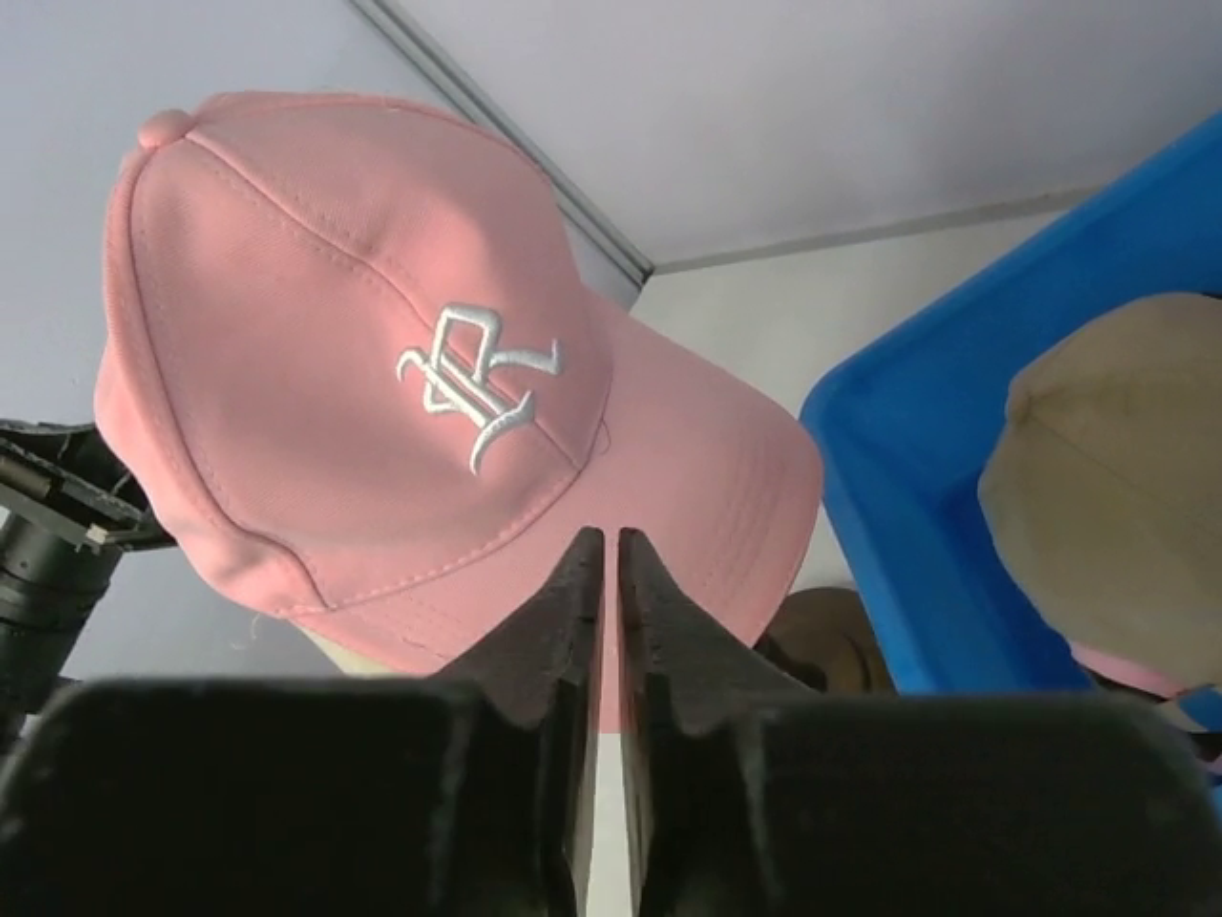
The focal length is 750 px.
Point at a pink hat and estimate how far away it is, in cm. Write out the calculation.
Position in the image: (371, 392)
Edges: (105, 256), (803, 558)
Apparent span = √((803 - 105)² + (558 - 256)²) = 761 px
Actual span ≈ 21.8 cm
Depth = focal length × actual span / apparent span = 750 × 21.8 / 761 = 21.5 cm
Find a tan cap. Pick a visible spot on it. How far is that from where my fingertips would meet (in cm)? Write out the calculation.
Where the fingertips would meet: at (607, 542), depth ≈ 14.9 cm
Tan cap: at (1100, 482), depth ≈ 30.8 cm
Forward = object depth - fingertip depth = 30.8 - 14.9 = 15.9 cm
Right of the fingertips ≈ 20.3 cm
Down from the fingertips ≈ -0.7 cm
Straight-line distance = √(forward² + right² + down²) = √(15.9² + 20.3² + (-0.7)²) = 25.8 cm
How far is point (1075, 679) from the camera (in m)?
0.408
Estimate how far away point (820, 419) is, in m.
0.473
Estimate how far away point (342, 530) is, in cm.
22.0
